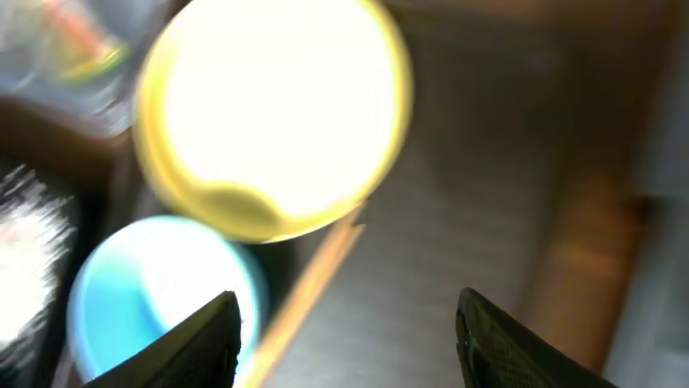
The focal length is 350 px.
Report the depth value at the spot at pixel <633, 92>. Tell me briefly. I'd estimate 22.0 cm.
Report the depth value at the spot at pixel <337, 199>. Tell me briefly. I'd estimate 23.8 cm.
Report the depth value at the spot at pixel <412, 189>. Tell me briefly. I'd estimate 23.7 cm.
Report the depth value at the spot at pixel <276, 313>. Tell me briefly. I'd estimate 24.7 cm.
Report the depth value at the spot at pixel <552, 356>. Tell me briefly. I'd estimate 6.0 cm.
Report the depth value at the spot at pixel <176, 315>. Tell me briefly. I'd estimate 25.5 cm.
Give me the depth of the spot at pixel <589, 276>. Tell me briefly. I'd say 21.8 cm.
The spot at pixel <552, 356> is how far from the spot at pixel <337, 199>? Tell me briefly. Around 18.4 cm, point to point.
